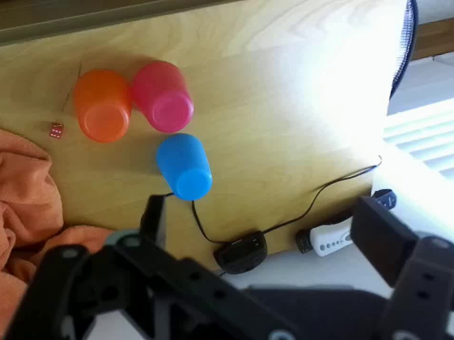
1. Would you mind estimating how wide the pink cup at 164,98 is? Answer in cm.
Something like 6.6 cm.
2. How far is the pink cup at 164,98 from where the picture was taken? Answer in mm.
I'd say 390 mm.
